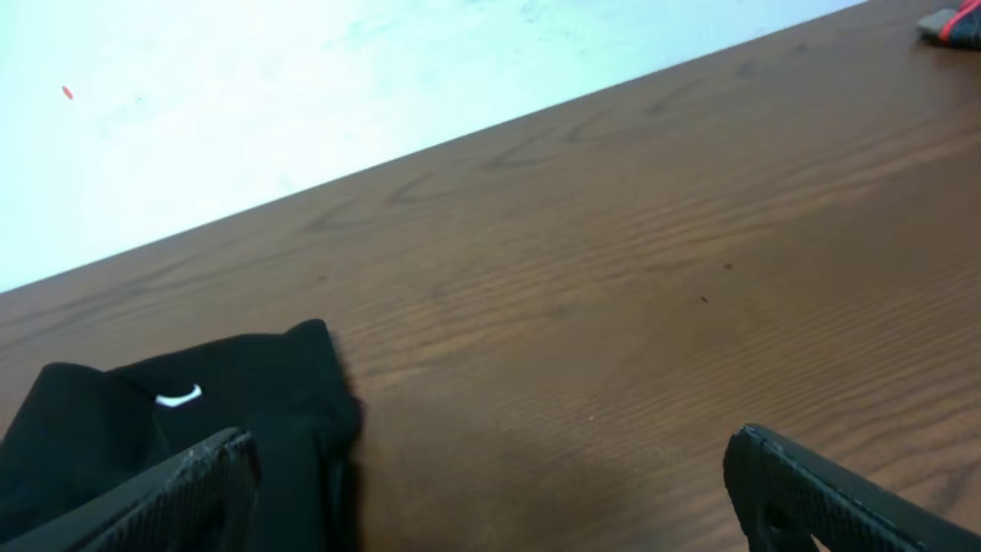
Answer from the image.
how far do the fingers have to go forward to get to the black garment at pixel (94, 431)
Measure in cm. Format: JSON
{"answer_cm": 12.7}
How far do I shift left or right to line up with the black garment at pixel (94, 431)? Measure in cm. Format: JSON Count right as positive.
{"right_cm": -21.1}
